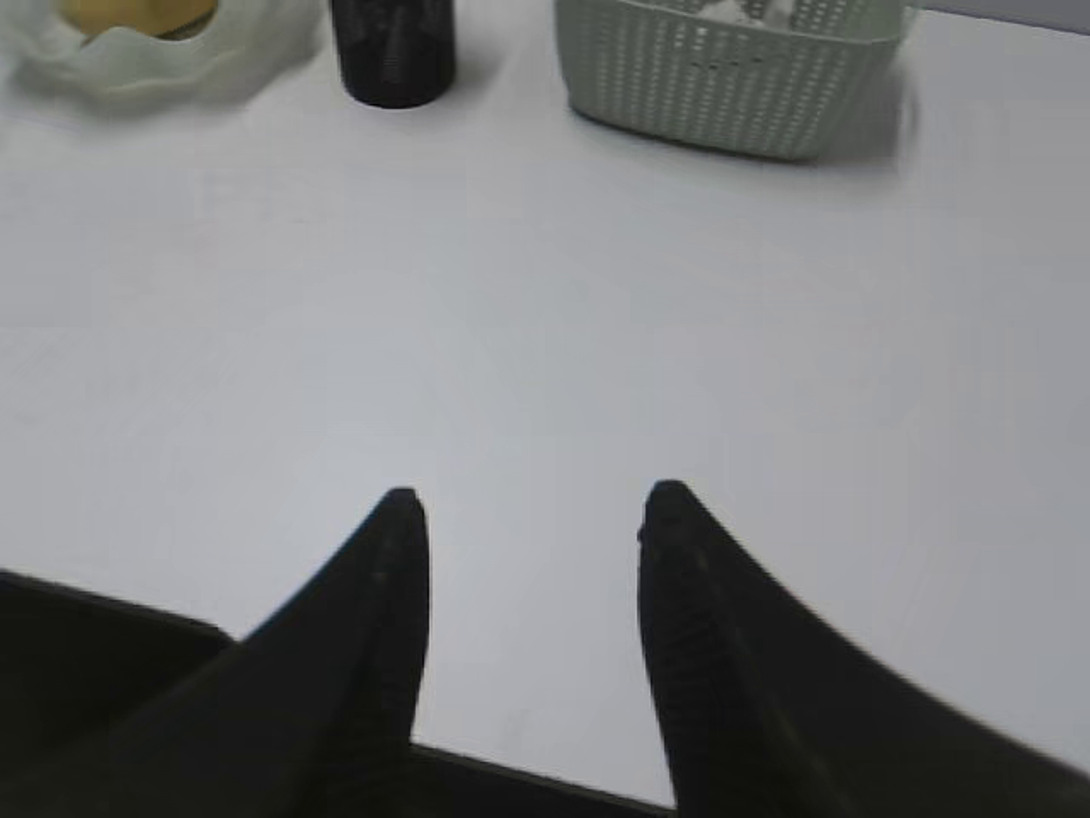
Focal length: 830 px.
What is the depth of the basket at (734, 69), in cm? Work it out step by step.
True size ≈ 17.7 cm
Edges: (562, 80), (874, 80)
Size in the image = 874 - 562 = 312 px
Distance = focal length * true size / size in the image = 830 * 17.7 / 312 = 47.1 cm
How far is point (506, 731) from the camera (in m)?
0.317
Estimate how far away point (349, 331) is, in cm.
42.4
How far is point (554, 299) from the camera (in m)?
0.441
